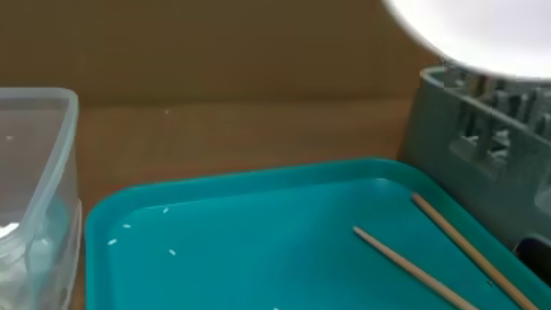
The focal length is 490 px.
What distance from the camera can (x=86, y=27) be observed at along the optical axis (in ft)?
1.816

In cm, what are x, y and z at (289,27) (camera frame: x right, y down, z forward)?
(1.7, -15.3, 59.9)

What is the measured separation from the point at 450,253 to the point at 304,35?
33.4 centimetres

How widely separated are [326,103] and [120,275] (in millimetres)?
378

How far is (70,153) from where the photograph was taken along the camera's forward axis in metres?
0.301

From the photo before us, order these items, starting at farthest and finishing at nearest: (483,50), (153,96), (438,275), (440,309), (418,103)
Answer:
(153,96)
(418,103)
(438,275)
(440,309)
(483,50)

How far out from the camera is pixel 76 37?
556 millimetres

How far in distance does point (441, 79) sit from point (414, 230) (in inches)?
6.27

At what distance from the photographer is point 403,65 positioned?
2.147 ft

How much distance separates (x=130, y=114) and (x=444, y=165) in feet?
1.158

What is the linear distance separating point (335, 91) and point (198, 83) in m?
0.180

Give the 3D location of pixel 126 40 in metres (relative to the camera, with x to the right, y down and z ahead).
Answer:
(-0.168, -0.130, 0.568)

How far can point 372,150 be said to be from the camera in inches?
21.19

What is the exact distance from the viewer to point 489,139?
399 millimetres

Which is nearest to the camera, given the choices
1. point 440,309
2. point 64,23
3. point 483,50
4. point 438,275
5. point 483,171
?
point 483,50

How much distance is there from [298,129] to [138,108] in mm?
193

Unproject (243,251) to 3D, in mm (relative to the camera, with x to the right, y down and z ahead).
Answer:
(-23, 73, 371)

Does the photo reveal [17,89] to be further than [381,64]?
No

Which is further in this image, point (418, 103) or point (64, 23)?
point (64, 23)

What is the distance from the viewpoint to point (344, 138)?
0.557 metres

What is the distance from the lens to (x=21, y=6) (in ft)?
1.744

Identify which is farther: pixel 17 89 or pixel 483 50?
pixel 17 89

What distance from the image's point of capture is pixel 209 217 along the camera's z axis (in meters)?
0.408
